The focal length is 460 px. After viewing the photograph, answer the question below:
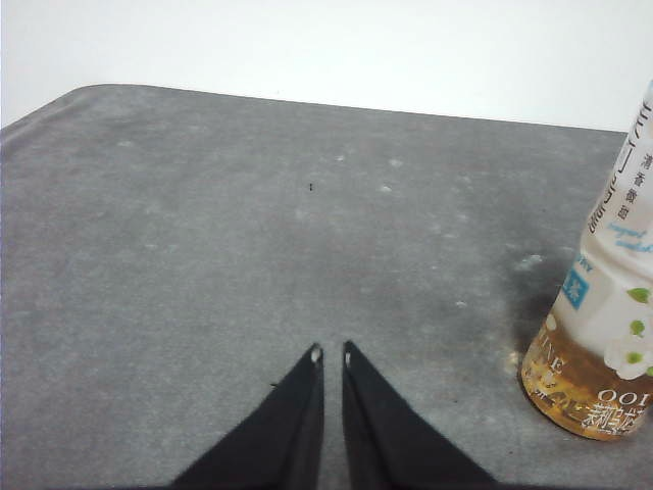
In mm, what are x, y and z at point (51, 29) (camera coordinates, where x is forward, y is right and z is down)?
(627, -383, -294)

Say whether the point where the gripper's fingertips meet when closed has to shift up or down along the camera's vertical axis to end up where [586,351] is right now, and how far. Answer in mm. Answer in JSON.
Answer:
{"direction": "down", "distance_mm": 21}

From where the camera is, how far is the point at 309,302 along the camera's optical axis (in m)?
0.31

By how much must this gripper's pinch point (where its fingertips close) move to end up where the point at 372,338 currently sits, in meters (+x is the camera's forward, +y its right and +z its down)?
(0.168, 0.023, 0.029)

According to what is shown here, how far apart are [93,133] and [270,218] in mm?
272

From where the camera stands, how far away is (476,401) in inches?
10.18

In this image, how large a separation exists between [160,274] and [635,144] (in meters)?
0.29

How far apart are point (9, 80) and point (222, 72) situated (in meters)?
0.31

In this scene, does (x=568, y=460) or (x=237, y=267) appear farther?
(x=237, y=267)

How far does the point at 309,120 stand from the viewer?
0.62 m

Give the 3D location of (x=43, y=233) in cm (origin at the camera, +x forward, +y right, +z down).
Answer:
(35.8, -22.3, -1.0)

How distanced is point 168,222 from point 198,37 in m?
0.36

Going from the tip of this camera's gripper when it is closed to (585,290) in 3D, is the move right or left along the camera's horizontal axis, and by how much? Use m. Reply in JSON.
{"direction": "right", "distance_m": 0.115}

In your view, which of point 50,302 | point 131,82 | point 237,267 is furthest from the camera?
point 131,82

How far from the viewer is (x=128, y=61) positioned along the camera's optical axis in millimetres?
648

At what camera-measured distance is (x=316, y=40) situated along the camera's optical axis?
2.048ft

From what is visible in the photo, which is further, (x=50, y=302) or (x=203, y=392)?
(x=50, y=302)

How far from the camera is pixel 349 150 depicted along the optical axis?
1.782ft

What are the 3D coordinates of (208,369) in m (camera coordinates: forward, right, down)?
(0.262, -0.071, 0.069)

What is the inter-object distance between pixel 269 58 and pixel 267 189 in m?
0.28

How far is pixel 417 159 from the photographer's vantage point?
536 mm

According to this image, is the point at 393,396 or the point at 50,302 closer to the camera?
the point at 393,396

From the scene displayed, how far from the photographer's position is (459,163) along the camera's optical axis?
1.762ft

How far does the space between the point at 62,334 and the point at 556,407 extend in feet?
0.92

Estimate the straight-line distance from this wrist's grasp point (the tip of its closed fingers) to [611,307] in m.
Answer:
0.15

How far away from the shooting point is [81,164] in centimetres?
45.8

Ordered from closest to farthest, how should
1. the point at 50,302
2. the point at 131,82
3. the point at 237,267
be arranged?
the point at 50,302 → the point at 237,267 → the point at 131,82
